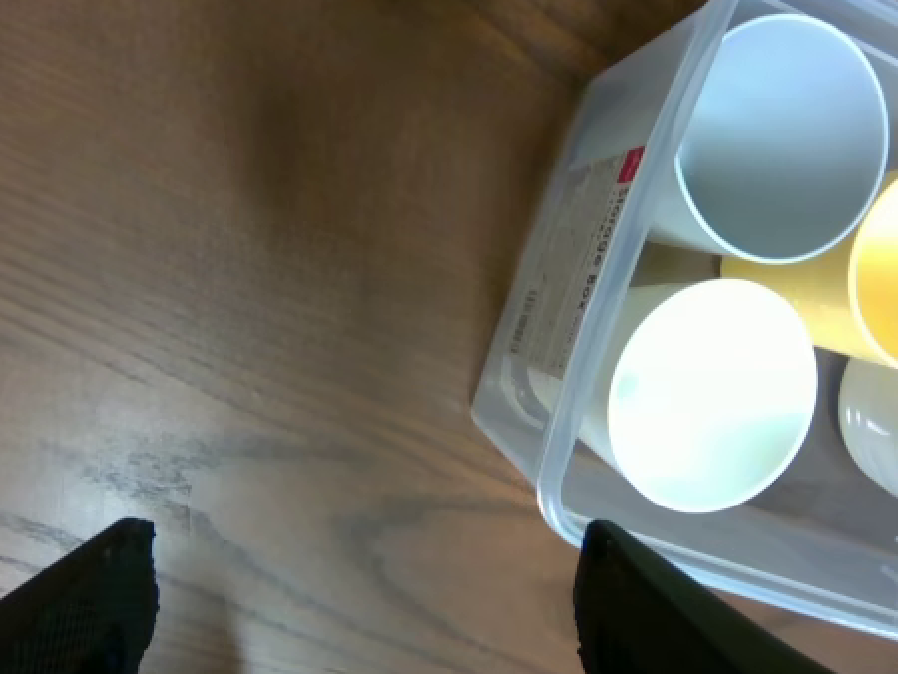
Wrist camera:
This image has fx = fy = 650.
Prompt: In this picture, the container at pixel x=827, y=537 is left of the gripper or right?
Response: The answer is right.

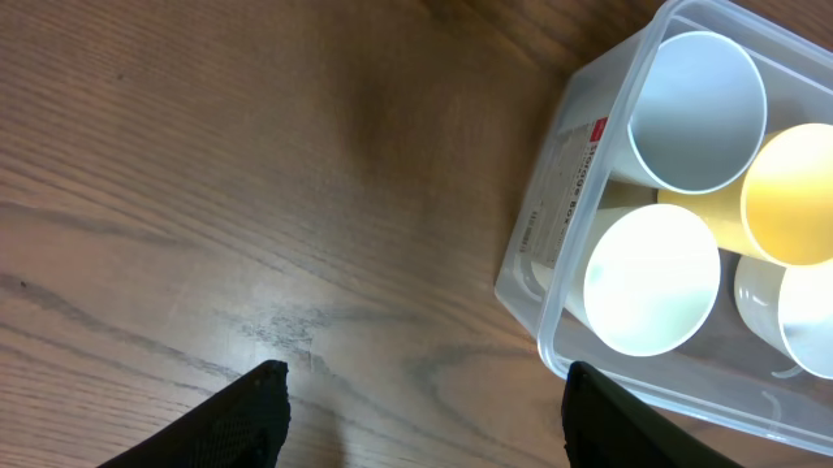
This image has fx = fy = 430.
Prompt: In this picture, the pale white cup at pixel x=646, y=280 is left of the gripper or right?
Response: The answer is right.

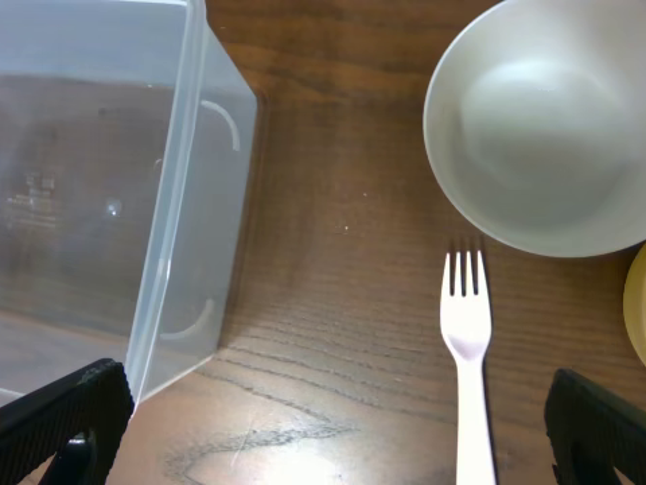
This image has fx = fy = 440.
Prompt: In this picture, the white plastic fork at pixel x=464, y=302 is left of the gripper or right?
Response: The answer is right.

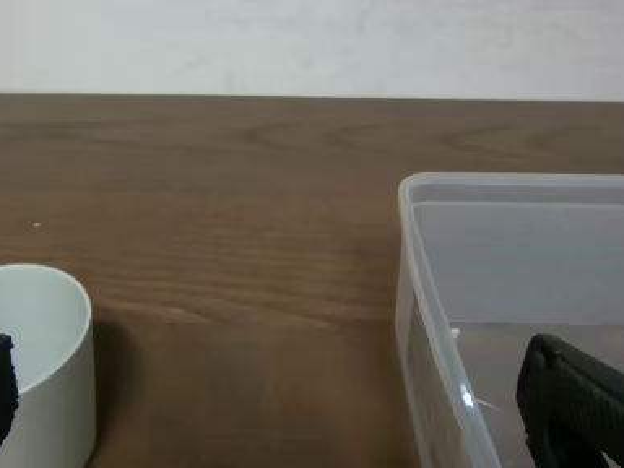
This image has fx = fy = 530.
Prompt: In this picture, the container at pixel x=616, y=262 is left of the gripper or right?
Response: The answer is right.

